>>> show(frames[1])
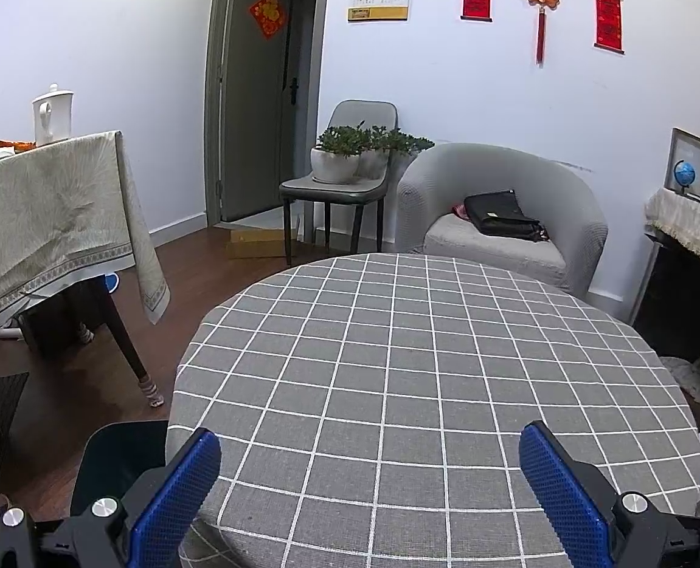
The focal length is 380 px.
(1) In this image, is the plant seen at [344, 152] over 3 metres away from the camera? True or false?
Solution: false
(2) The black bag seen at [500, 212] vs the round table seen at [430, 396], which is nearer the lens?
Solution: the round table
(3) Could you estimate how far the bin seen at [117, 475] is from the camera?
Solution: approx. 0.50 metres
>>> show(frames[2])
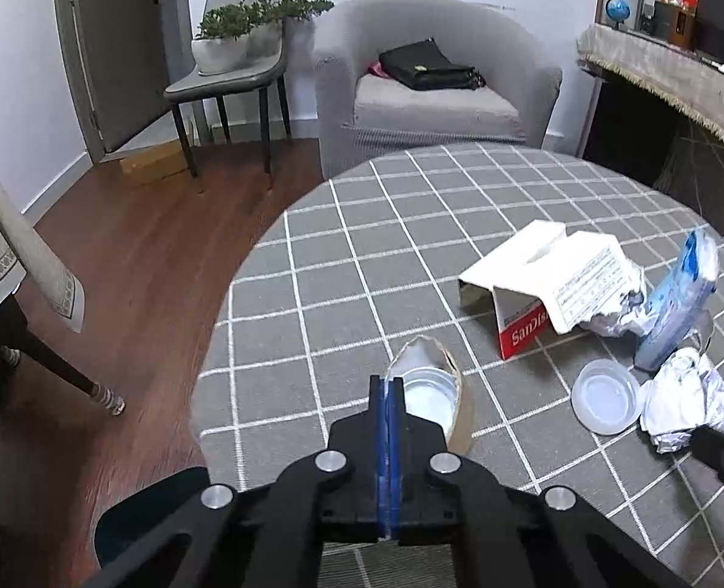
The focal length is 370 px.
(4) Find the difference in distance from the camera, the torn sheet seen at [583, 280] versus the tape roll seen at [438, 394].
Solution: approx. 0.03 metres
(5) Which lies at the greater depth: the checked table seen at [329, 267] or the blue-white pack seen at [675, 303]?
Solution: the checked table
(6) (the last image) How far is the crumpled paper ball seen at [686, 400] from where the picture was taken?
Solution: approx. 0.12 metres
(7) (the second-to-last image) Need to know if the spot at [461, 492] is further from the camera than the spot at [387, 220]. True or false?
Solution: false
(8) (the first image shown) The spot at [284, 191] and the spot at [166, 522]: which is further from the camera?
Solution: the spot at [284, 191]
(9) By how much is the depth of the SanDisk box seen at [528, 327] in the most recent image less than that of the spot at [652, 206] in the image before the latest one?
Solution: 1.06 metres
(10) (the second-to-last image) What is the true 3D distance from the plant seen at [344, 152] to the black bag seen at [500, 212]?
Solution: approx. 0.67 metres
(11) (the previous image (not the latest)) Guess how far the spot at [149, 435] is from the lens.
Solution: approx. 0.52 metres
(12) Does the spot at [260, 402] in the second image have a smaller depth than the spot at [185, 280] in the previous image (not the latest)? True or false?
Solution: true
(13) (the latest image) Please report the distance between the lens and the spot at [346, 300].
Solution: approx. 0.21 metres
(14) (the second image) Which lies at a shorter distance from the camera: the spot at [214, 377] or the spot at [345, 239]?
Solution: the spot at [214, 377]
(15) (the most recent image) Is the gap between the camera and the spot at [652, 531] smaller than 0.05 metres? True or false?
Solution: false
